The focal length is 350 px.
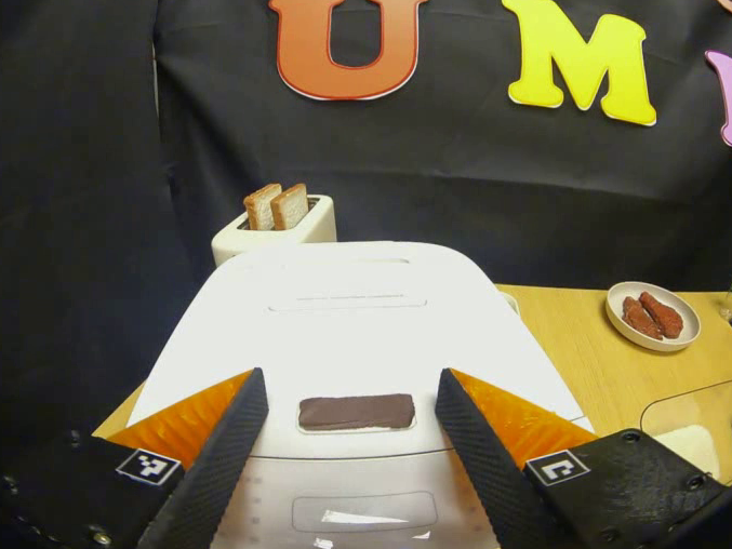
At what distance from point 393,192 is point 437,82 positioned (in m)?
0.257

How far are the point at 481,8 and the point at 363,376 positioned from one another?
2.340 feet

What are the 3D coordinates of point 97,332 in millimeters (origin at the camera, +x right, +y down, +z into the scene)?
(-542, 149, 536)

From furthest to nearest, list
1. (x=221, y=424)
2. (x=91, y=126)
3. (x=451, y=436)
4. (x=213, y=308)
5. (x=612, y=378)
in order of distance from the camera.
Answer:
1. (x=91, y=126)
2. (x=612, y=378)
3. (x=213, y=308)
4. (x=451, y=436)
5. (x=221, y=424)

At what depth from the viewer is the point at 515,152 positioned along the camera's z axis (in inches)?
22.41

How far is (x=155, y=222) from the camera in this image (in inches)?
23.69

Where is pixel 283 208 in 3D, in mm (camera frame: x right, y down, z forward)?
(-101, -91, 405)

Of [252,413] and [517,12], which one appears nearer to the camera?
[252,413]

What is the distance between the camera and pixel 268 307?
229 mm

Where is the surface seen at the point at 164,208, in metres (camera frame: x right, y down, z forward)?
(-0.415, -0.146, 0.611)

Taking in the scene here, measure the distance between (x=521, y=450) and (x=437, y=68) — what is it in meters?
0.653

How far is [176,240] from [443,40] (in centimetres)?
70.8

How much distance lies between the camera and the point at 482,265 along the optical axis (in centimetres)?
68.7

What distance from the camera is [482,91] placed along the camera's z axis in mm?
525

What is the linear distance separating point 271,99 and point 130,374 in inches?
28.76

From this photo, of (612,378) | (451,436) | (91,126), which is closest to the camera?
(451,436)

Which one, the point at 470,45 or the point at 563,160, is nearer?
the point at 470,45

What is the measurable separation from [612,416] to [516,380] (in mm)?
278

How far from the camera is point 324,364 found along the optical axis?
180 millimetres

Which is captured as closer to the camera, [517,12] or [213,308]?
[213,308]

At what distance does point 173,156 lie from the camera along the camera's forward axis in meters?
0.596

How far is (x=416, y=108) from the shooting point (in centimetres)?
55.5

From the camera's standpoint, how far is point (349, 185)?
25.12 inches
